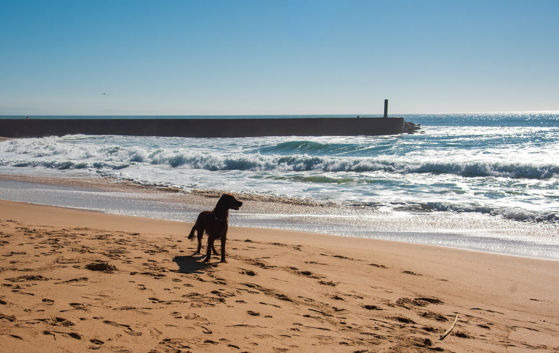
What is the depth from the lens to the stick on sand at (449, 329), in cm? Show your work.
Opposite edges: (458, 315), (439, 339)
True size across the view ≈ 21.8 cm
Size in the image = sqrt((458 - 439)^2 + (339 - 315)^2) = 31 px
Focal length ≈ 380 px
Depth = focal length * true size / size in the image = 380 * 21.8 / 31 = 267.2 cm
